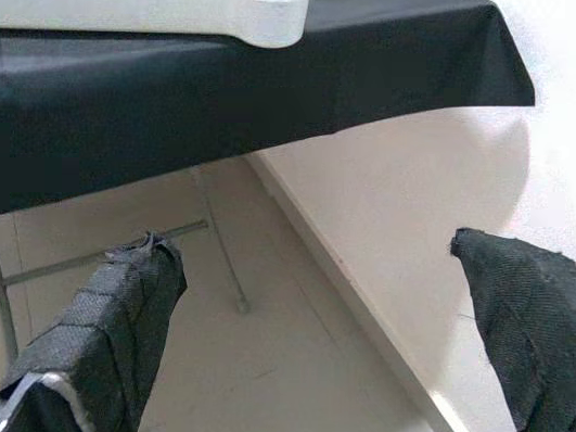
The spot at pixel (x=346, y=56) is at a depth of 41.3 centimetres.
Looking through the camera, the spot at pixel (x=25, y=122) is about 32.9 centimetres away.
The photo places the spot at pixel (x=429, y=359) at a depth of 79.8 centimetres.
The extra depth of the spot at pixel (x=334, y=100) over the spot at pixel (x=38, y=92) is 12.0 centimetres.
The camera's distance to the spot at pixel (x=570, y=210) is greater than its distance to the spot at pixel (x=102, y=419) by 39.3 centimetres.
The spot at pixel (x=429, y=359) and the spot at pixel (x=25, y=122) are 73.2 centimetres apart.
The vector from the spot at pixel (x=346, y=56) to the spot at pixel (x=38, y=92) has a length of 26.3 centimetres.
